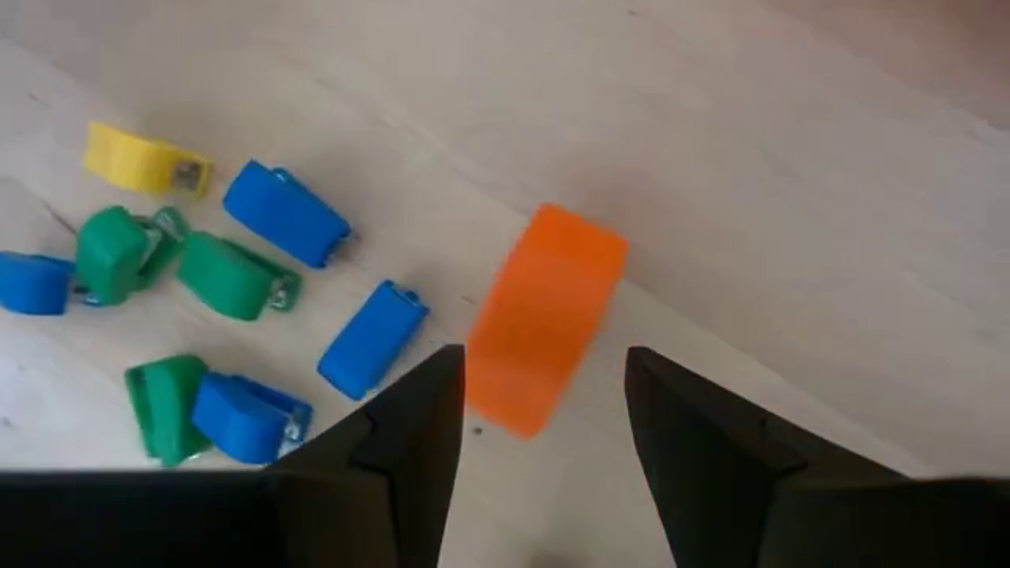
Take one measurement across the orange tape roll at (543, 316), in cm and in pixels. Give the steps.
Real size ≈ 2.4 cm
Opposite edges: (489, 295), (589, 345)
Apparent size = sqrt((589 - 489)^2 + (345 - 295)^2) = 112 px
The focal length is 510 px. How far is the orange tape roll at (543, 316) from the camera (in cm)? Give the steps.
Depth = focal length * real size / apparent size = 510 * 2.4 / 112 = 10.9 cm
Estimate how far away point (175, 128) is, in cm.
18.7
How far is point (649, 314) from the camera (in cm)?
16.7
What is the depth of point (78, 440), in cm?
20.7
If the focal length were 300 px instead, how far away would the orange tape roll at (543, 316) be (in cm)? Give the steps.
Depth = focal length * real size / apparent size = 300 * 2.4 / 112 = 6.4 cm
